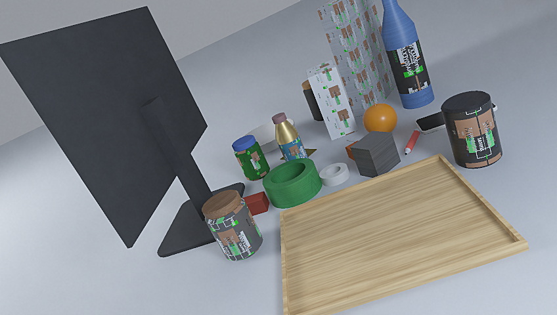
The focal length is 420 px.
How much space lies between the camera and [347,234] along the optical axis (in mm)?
666

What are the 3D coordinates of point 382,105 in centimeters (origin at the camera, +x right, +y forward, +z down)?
(22.6, 91.5, -11.2)

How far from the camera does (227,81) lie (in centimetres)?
239.4

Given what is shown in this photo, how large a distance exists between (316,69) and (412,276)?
60.8 cm

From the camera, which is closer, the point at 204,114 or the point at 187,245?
the point at 187,245

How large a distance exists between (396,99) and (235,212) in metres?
0.611

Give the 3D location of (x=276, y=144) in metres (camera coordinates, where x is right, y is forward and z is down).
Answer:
(-0.004, 1.090, -0.033)

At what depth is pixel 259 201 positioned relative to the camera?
0.834 metres

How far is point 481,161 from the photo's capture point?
0.677 metres

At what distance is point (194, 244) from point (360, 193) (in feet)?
1.103

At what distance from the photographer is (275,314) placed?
576 millimetres

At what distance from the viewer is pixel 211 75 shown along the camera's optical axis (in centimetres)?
282.6

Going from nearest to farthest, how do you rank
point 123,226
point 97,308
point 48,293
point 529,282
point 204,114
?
point 529,282, point 123,226, point 97,308, point 48,293, point 204,114

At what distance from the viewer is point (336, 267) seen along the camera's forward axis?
1.991 feet

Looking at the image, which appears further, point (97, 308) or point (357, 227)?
point (97, 308)

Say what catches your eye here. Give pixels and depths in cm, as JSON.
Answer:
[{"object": "marker", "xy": [412, 141], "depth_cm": 83.5}, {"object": "box", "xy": [332, 100], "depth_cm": 99.1}]

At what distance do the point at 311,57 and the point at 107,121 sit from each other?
1.486 m

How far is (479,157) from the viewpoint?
0.675m
